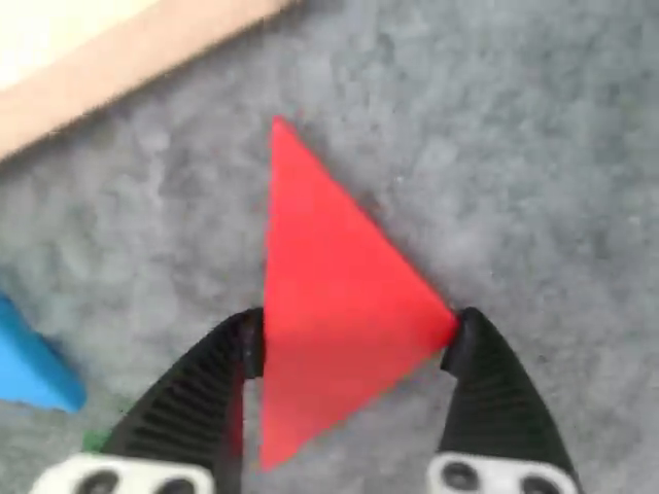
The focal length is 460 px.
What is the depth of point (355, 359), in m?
0.110
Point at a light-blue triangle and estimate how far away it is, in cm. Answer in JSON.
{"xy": [35, 378], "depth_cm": 10.6}
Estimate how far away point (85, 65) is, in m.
0.078
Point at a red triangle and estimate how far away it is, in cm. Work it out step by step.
Pixel: (353, 319)
Endpoints: (266, 293), (439, 297)
Size in the image = sqrt((439 - 266)^2 + (297 - 293)^2) = 173 px
Actual size ≈ 3.9 cm
Depth = focal length * actual size / size in the image = 460 * 3.9 / 173 = 10.4 cm
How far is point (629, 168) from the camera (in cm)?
9.5
